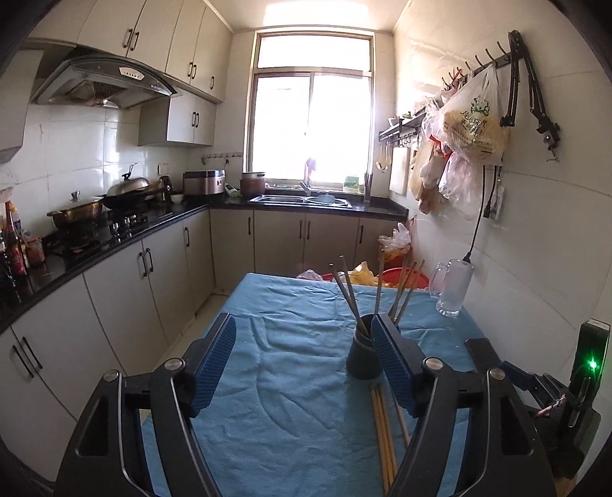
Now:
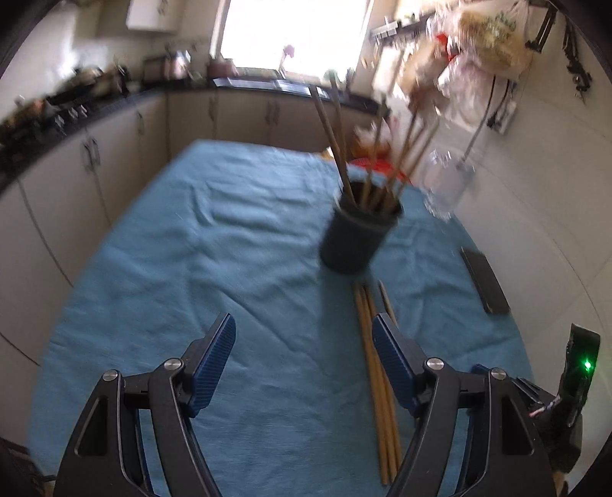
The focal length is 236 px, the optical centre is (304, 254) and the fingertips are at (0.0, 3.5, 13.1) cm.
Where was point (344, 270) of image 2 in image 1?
[364, 377]
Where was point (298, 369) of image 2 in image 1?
[331, 439]
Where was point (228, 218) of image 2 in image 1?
[280, 343]
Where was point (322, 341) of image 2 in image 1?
[346, 422]
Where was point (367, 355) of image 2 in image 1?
[377, 430]
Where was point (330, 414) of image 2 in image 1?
[350, 464]
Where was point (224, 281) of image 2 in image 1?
[282, 388]
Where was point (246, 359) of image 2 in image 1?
[298, 433]
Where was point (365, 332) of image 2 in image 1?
[377, 415]
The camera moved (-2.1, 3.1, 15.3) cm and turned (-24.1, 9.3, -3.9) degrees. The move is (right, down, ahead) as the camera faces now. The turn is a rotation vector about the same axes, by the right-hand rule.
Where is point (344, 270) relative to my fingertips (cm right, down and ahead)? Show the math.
Match in image 1: (364, 377)
Lens distortion: too large to triangulate
Depth by eye: about 29.8 cm
Right of the camera: about 5.2 cm
Down from the camera: about 2.0 cm
Offset = (right, down, depth) - fingertips = (5.2, 2.0, 29.8) - (0.0, 3.5, 13.1) = (5.2, -1.5, 16.7) cm
Between the fingers? no
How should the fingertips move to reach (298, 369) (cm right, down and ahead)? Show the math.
Match in image 1: (331, 439)
Lens distortion: too large to triangulate
Depth by eye: about 20.4 cm
Right of the camera: about -0.5 cm
Down from the camera: about 10.9 cm
Offset = (right, down, depth) - fingertips = (-0.5, 10.9, 20.4) - (0.0, 3.5, 13.1) = (-0.5, 7.4, 7.3) cm
Between the fingers? no
